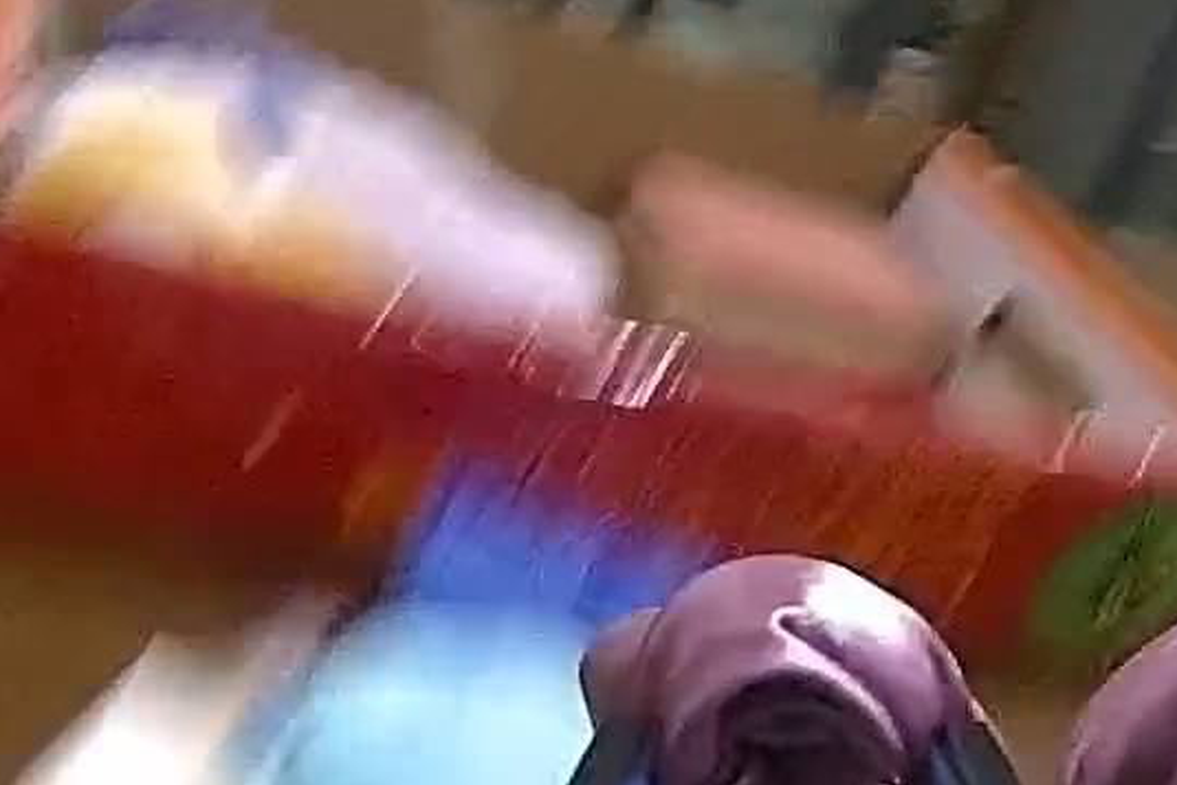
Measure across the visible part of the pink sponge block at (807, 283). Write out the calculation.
Actual size ≈ 11.3 cm
Edges: (619, 222), (956, 331)
Size in the image = √((956 − 619)² + (331 − 222)²) = 354 px
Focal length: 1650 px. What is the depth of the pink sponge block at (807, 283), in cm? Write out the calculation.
Distance from the camera = focal length × actual size ÷ size in the image = 1650 × 11.3 ÷ 354 = 52.7 cm
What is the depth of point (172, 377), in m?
0.286
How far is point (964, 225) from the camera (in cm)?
55.9
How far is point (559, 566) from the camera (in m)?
0.281
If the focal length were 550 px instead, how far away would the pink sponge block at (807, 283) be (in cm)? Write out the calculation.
Distance from the camera = focal length × actual size ÷ size in the image = 550 × 11.3 ÷ 354 = 17.6 cm
